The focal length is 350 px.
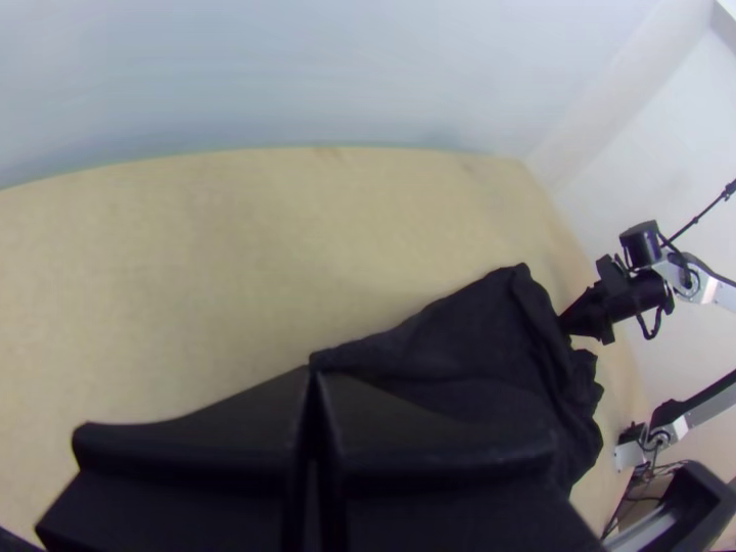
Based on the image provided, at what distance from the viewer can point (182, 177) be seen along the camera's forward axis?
341 millimetres

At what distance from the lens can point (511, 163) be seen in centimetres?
79.9

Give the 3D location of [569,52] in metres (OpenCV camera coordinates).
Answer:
(0.515, -0.529, 0.621)

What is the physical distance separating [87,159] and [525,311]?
62.3 centimetres

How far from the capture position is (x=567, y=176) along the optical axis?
5.394ft

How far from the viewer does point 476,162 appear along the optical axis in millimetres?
693

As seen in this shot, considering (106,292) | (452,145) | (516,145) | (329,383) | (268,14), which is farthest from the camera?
(516,145)

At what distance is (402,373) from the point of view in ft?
1.149

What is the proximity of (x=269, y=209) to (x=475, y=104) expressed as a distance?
1.727 feet

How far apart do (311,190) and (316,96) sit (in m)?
0.148

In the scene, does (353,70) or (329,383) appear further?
(353,70)

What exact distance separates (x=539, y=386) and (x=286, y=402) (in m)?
0.485

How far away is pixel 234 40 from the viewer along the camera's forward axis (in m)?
0.301

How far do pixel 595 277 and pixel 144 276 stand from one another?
0.896 metres

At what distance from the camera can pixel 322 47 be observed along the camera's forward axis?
372 mm

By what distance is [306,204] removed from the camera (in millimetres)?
403

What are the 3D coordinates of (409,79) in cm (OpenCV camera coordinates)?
(7.7, -31.4, 50.3)

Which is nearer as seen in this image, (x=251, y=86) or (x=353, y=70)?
(x=251, y=86)

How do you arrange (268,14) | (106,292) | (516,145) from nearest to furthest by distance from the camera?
(106,292) < (268,14) < (516,145)

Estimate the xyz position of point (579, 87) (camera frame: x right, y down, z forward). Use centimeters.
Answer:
(66.1, -55.6, 81.0)

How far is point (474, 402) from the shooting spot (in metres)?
0.377

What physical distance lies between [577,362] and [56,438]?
662 mm
